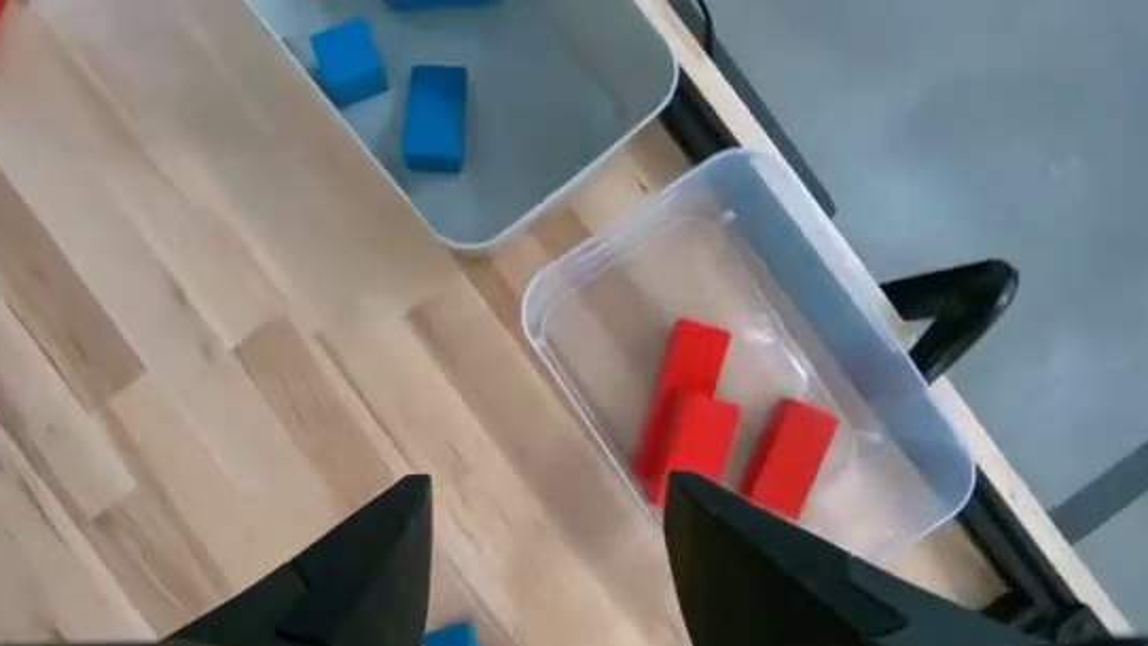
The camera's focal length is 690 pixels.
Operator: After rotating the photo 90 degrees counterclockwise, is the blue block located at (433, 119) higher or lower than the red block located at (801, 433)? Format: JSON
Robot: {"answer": "lower"}
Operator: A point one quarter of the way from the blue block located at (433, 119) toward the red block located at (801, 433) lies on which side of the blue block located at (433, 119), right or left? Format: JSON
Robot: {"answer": "right"}
